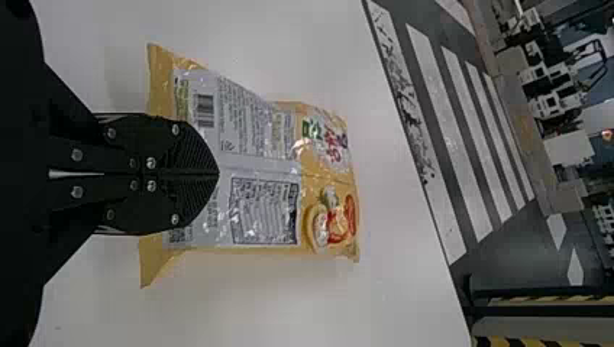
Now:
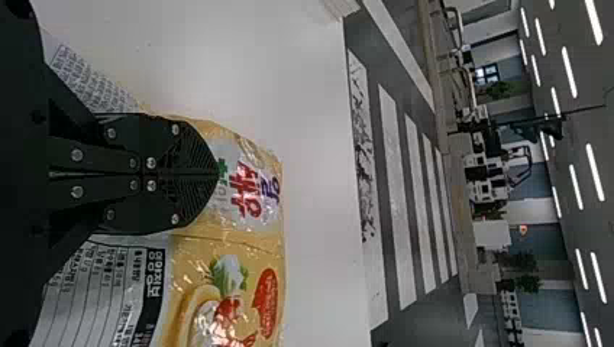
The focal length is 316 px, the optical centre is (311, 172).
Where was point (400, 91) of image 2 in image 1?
[430, 23]
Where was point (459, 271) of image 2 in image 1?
[536, 194]
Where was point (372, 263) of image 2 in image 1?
[439, 203]
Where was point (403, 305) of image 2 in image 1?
[479, 237]
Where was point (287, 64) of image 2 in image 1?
[318, 41]
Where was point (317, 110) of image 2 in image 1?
[352, 71]
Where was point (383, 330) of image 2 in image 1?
[462, 263]
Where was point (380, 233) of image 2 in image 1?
[440, 173]
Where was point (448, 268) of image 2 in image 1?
[522, 193]
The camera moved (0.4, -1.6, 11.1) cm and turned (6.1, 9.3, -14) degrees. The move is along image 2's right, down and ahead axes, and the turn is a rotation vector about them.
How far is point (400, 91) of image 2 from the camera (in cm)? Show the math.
Match in image 1: (430, 23)
Lens distortion: small
Without the rotation = (430, 23) rotated by (-6.1, -9.3, 14) degrees = (397, 92)
Shift in x = 397 - 400 = -3 px, too small to triangulate
Estimated depth: about 410.5 cm
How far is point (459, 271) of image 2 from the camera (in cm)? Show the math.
Match in image 1: (536, 194)
Lens distortion: small
Without the rotation = (536, 194) rotated by (-6.1, -9.3, 14) degrees = (456, 269)
Shift in x = 456 - 459 = -3 px, too small to triangulate
Estimated depth: about 570.1 cm
